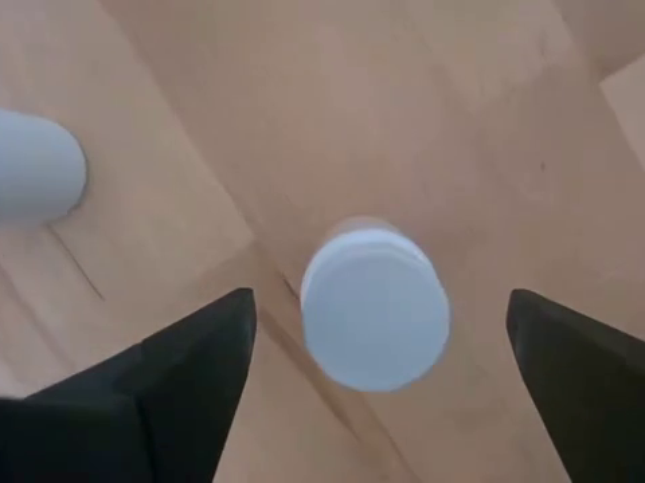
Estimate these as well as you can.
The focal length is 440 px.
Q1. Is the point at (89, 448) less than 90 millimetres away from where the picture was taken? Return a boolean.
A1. True

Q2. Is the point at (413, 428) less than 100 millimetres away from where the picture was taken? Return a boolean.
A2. False

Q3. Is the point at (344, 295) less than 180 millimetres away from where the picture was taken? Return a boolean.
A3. True

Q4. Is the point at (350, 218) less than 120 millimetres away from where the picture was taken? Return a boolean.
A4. False

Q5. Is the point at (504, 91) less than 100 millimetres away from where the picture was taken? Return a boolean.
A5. False

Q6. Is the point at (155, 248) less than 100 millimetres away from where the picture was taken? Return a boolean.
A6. False

